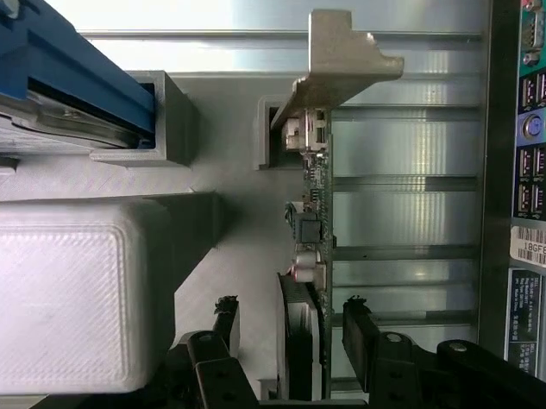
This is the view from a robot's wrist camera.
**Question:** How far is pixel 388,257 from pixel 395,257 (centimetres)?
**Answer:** 0.4

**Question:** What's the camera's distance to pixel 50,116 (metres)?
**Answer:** 0.091

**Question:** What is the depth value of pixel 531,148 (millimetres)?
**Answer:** 165

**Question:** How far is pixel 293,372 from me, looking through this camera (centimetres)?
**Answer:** 11.5

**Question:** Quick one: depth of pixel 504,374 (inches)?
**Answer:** 3.3

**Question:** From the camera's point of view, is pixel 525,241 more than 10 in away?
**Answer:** no

